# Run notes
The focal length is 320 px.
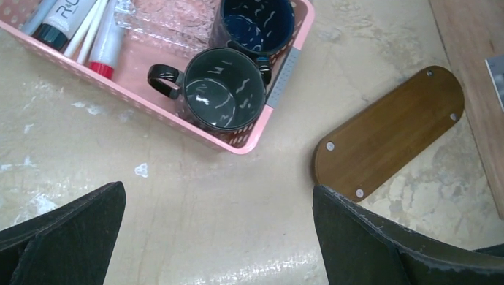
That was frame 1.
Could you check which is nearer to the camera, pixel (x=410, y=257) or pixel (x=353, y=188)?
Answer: That would be pixel (x=410, y=257).
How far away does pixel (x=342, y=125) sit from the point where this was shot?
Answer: I'd estimate 44.9 cm.
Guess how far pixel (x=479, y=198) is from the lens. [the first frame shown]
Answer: It's roughly 54.7 cm from the lens.
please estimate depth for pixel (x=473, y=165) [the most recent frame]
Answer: Somewhere near 55.2 cm.
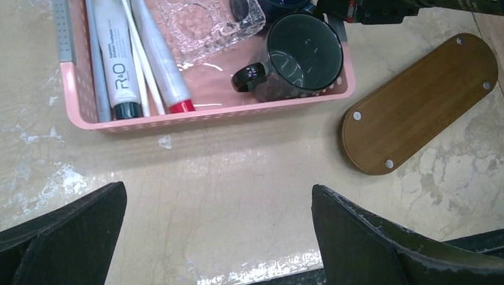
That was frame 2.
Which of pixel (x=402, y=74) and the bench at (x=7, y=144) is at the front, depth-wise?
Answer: The bench at (x=7, y=144), it seems.
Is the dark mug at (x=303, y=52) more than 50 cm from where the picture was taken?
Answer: no
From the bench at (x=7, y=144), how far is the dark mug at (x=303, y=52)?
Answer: My estimate is 33.9 cm.
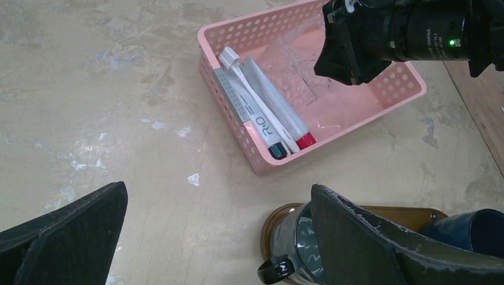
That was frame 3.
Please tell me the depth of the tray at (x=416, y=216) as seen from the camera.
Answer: Somewhere near 46.6 cm.
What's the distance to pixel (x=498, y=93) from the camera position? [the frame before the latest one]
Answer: Approximately 53.2 cm.
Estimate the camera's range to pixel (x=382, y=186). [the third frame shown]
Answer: 50.3 cm.
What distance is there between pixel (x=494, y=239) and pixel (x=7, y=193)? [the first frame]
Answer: I get 71.0 cm.
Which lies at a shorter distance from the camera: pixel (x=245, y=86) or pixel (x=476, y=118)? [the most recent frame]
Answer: Going with pixel (x=245, y=86).
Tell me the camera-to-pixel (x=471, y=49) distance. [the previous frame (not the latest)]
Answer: Roughly 49.1 cm.
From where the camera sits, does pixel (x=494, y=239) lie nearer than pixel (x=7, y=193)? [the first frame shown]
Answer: no
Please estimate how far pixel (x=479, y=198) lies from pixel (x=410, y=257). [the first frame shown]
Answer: It's about 59.3 cm.
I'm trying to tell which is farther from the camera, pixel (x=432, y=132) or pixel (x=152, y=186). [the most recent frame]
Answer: Pixel (x=432, y=132).
